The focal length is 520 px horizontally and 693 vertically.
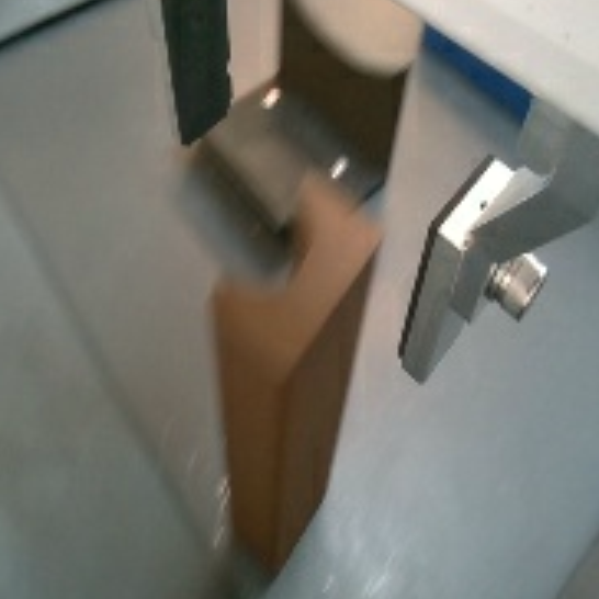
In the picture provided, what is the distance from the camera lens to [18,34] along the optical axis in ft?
1.44

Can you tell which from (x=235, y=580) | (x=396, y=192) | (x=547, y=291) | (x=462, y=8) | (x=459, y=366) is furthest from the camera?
(x=396, y=192)

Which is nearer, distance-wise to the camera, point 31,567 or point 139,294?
point 31,567

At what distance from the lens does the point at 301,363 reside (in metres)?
0.14

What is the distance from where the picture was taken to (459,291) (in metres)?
0.11

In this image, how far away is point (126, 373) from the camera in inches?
11.70

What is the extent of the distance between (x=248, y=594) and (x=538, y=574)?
0.480ft

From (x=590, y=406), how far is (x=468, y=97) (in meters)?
0.22

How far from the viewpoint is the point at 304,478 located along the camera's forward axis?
0.670 ft

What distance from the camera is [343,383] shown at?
0.623ft

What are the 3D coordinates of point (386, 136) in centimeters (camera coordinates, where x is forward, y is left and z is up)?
(35.7, -5.9, 8.4)

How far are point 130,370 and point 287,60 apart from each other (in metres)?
0.22

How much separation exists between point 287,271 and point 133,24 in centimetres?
25.4

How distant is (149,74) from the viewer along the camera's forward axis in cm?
42.8

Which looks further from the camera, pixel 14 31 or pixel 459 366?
pixel 14 31

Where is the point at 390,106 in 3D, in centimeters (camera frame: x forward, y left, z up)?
(34.4, -5.9, 9.5)

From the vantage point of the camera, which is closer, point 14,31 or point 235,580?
point 235,580

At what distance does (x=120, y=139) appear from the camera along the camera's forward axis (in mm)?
389

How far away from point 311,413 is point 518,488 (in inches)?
6.62

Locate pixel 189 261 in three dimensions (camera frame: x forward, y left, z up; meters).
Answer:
(0.339, 0.073, 0.019)

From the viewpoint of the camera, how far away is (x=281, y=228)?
0.32 meters

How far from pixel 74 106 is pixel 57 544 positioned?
0.961ft

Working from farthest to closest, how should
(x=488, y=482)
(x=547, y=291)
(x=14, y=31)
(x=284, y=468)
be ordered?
(x=14, y=31) → (x=547, y=291) → (x=488, y=482) → (x=284, y=468)
